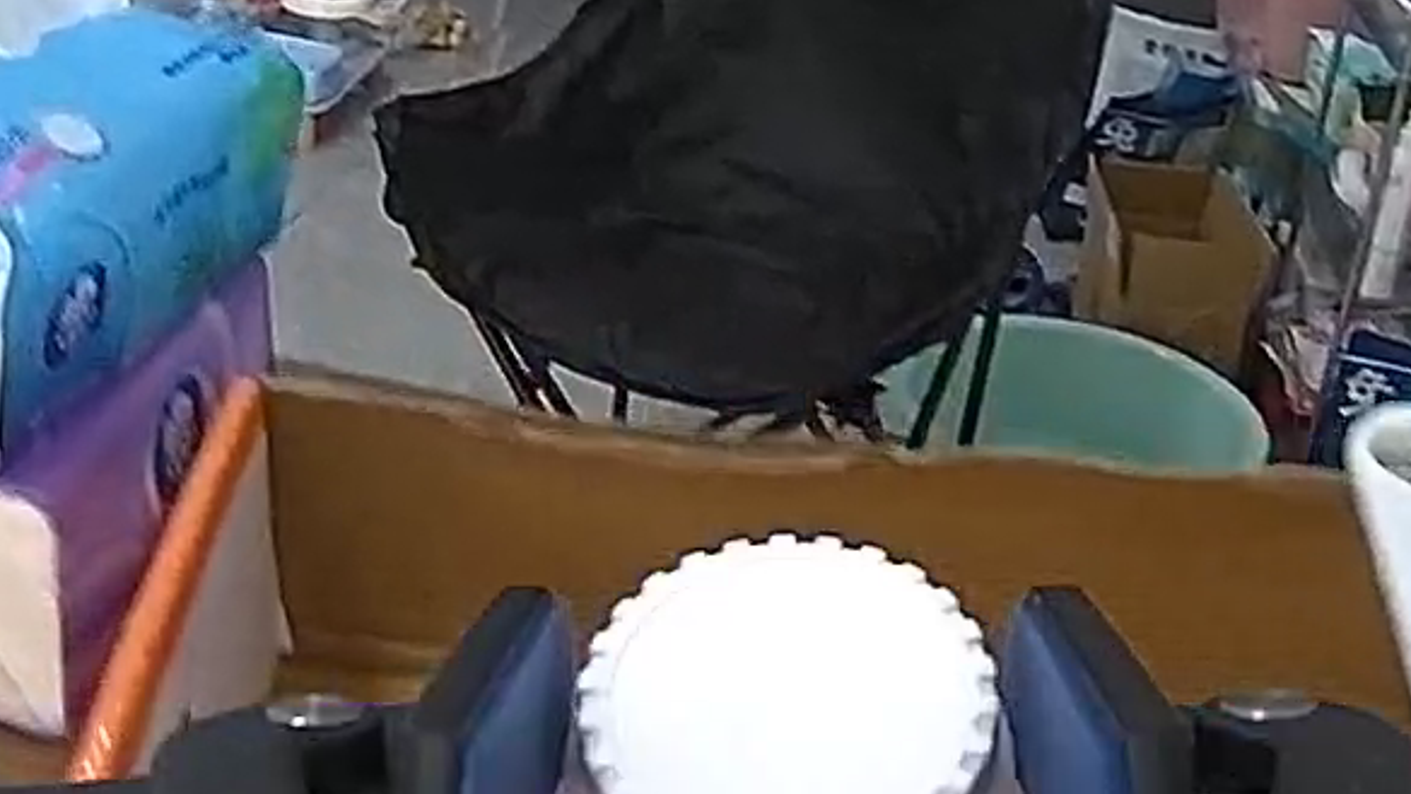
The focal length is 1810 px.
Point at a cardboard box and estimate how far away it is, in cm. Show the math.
Position in the image: (1173, 271)
Edges: (1090, 234), (1265, 286)
Span in pixels = sqrt((1265 - 1090)^2 + (286 - 234)^2) = 183 px
Actual span ≈ 22.5 cm
Depth = focal length * actual span / span in pixels = 1810 * 22.5 / 183 = 222.5 cm
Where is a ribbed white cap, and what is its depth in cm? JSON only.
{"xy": [785, 785], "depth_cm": 13.7}
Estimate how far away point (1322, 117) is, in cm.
220.0
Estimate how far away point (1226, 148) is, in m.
2.565
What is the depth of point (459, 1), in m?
3.423
